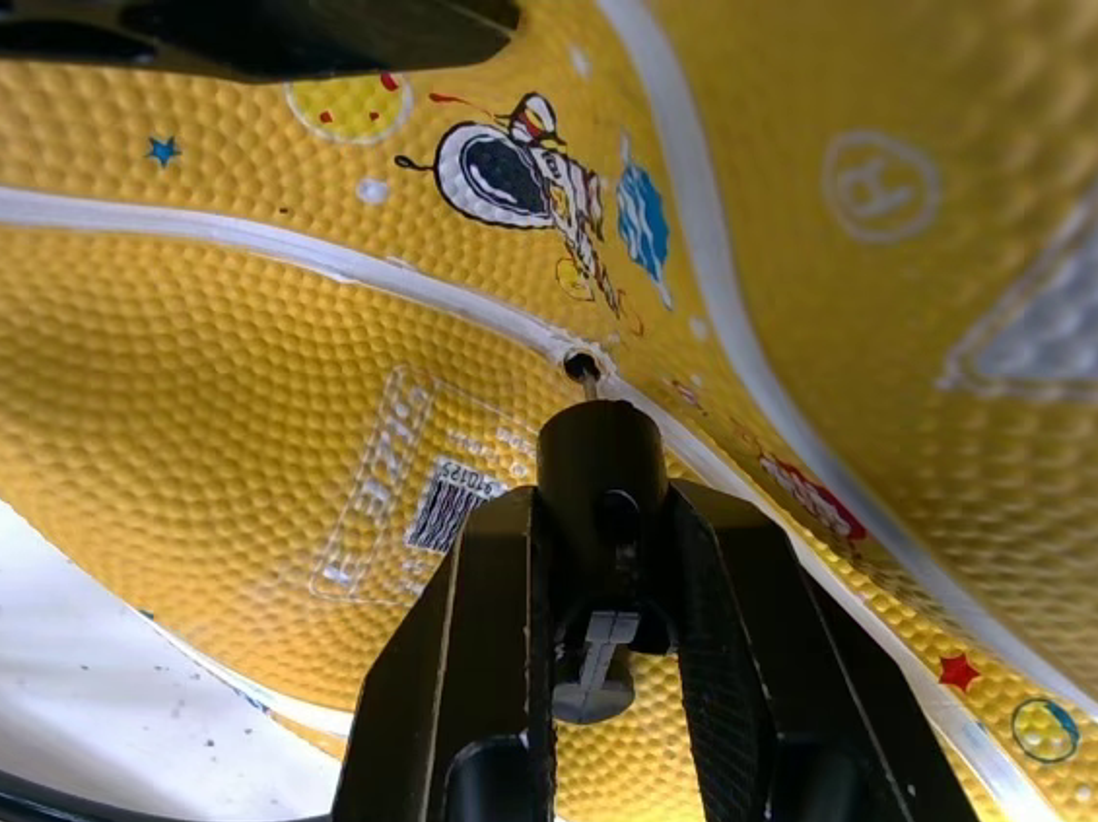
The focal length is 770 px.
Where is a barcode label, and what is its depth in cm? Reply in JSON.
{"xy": [459, 486], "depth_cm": 11.3}
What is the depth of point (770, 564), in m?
0.078
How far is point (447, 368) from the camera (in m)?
0.112
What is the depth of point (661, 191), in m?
0.072
